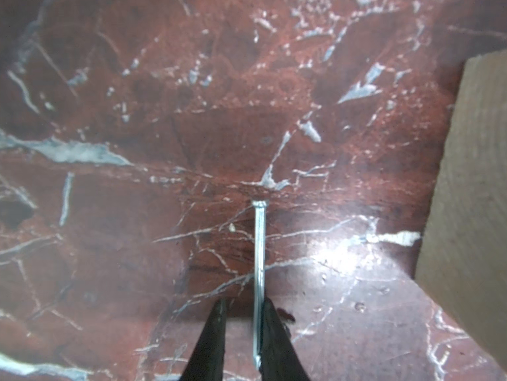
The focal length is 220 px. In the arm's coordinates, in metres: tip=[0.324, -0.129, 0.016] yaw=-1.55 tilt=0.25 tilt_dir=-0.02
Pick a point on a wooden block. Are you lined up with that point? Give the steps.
Wooden block: pixel (487, 267)
Going straight down, the gripper lands at: (242, 304)
Gap right in the picture ≈ 0.068 m
Gap up in the picture ≈ 0.035 m
Picture right, in the arm's axes = (cos(yaw), sin(yaw)) = (cos(-1.55), sin(-1.55)) = (0.021, -1.000)
Picture up, in the arm's axes = (-sin(yaw), cos(yaw)) = (1.000, 0.021)
Move = gap right * picture right + gap up * picture up = 0.068 * (0.021, -1.000) + 0.035 * (1.000, 0.021) = (0.036, -0.067) m
Target = tip + move = (0.324, -0.129) + (0.036, -0.067) = (0.360, -0.196) m
Length of the move = sqrt(0.036^2 + (-0.067)^2) = 0.076 m
Lined up (within 0.02 m)? 0.076 >= 0.02, so no
